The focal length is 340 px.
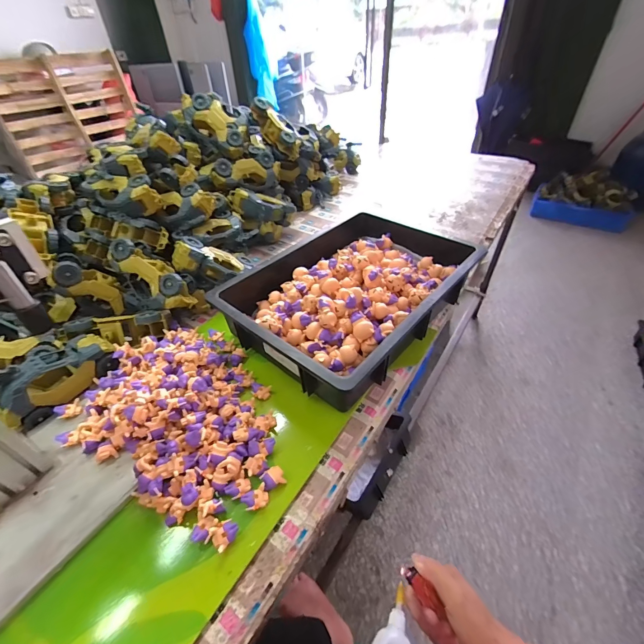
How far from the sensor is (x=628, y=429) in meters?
1.116

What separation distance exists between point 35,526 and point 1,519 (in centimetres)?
5.3

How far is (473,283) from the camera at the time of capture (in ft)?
5.193

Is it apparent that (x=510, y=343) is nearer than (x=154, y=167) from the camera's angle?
No

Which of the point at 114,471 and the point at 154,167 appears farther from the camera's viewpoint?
the point at 154,167

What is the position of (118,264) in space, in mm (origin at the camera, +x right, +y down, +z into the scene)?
(-374, -106, 615)

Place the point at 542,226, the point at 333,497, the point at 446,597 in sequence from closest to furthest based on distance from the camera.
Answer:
the point at 446,597 → the point at 333,497 → the point at 542,226

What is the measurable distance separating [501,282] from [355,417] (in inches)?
60.35

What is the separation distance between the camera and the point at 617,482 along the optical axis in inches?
39.83

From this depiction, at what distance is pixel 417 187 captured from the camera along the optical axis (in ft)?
3.960

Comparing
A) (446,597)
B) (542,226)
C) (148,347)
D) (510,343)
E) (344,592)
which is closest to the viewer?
(446,597)

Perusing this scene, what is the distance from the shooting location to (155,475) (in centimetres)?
41.2

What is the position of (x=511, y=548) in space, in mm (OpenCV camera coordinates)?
(536, 638, 946)

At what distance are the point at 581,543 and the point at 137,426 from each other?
1190 mm

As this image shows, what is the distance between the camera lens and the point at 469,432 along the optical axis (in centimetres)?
122.4

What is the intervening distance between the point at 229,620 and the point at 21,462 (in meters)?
0.315

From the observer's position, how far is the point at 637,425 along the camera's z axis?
110.9 centimetres

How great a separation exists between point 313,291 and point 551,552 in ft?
3.311

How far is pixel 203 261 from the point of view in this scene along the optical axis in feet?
2.143

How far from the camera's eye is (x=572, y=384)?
49.80 inches

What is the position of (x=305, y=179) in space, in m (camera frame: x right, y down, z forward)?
(-0.049, -0.423, 0.992)

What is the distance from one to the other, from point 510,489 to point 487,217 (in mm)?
831

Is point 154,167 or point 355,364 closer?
point 355,364
